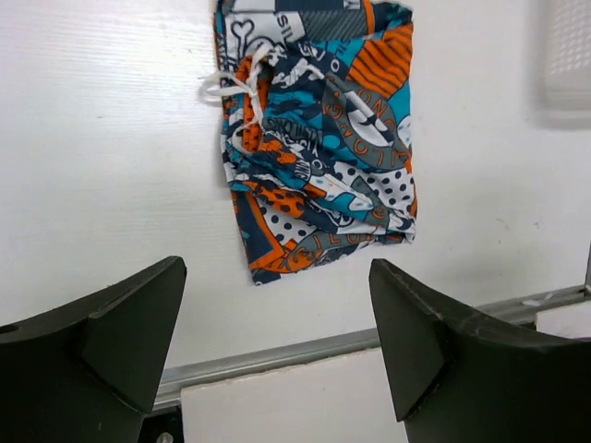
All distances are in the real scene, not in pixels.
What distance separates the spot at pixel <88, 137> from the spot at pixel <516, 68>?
58.3 centimeters.
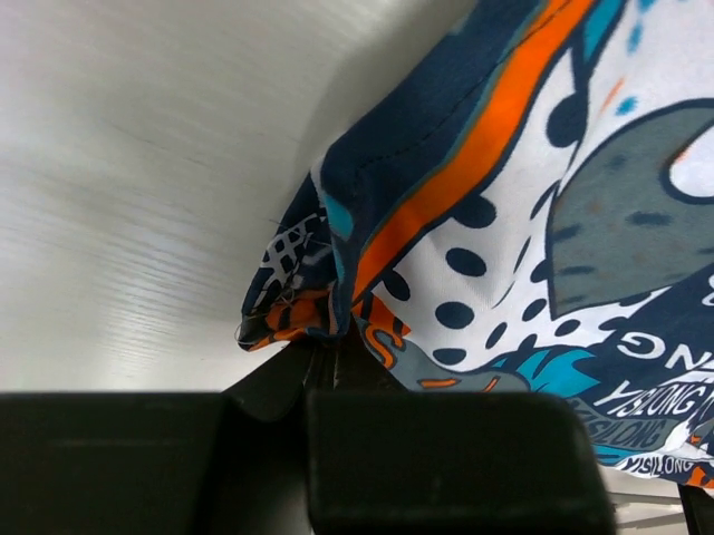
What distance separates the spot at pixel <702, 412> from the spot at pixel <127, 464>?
28.6 centimeters.
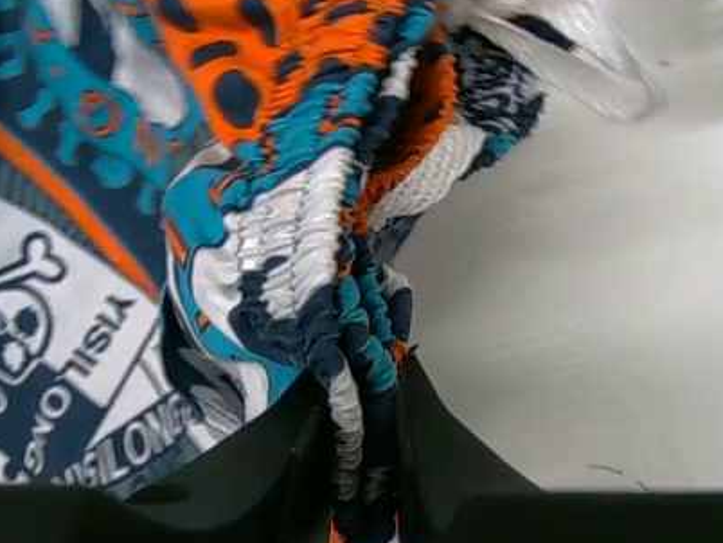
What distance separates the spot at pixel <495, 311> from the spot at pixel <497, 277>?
1.6 centimeters.
